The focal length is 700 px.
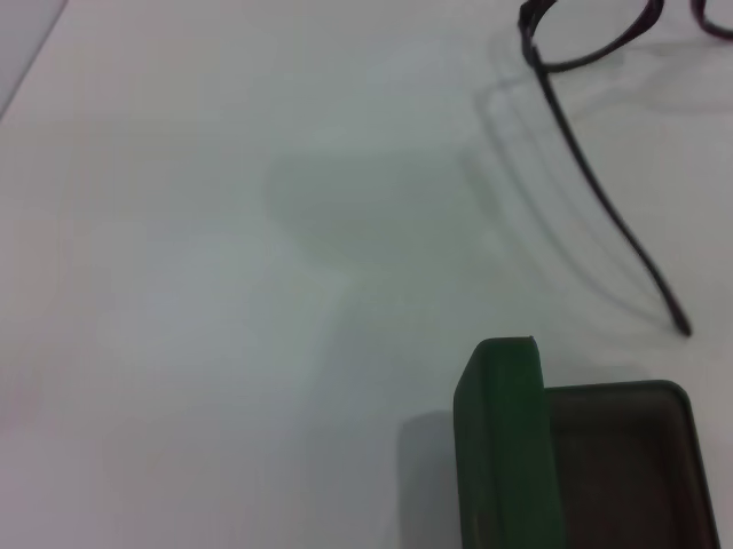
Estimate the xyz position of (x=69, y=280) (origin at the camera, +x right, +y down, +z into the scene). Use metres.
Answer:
(-0.131, 0.001, 0.318)

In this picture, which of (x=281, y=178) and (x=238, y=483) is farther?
(x=281, y=178)

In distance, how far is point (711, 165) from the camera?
0.302 metres

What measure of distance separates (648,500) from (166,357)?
195mm

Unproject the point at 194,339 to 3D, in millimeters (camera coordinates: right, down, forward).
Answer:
(-70, 26, 299)

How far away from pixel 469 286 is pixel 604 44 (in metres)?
0.142

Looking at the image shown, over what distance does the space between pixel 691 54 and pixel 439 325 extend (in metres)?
0.177

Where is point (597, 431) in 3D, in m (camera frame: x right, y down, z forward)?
(0.087, 0.056, 0.256)

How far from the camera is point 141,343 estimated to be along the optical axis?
0.987 feet

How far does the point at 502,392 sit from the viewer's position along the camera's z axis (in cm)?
19.3

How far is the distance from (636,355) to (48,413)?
0.239 m

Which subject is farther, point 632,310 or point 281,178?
point 281,178

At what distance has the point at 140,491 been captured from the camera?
0.901 feet

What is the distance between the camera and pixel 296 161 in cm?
33.0

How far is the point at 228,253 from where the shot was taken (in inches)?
12.36

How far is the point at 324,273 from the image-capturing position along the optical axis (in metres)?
0.304

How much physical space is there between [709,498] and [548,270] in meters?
0.102

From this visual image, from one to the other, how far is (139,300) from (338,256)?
90 millimetres

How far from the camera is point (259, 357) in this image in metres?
0.292

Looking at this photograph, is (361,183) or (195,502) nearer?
(195,502)

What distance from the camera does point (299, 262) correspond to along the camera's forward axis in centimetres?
30.8
